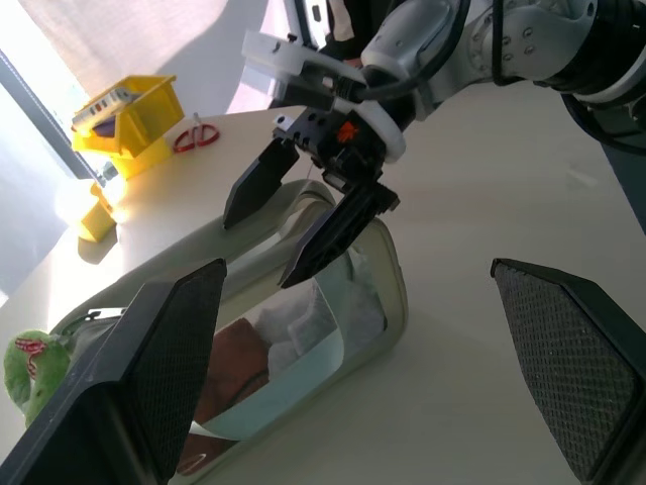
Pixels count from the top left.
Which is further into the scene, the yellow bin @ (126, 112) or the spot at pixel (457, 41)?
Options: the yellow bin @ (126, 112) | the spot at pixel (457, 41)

the yellow bin @ (126, 112)

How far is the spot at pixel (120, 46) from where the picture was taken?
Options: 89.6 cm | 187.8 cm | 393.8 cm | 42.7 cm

89.6 cm

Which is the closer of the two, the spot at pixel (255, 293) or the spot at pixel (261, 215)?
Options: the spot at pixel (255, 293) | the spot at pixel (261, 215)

the spot at pixel (255, 293)

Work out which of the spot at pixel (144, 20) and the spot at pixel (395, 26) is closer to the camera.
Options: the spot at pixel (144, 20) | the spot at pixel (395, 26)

the spot at pixel (395, 26)

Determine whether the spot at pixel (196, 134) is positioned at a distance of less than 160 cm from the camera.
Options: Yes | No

Yes

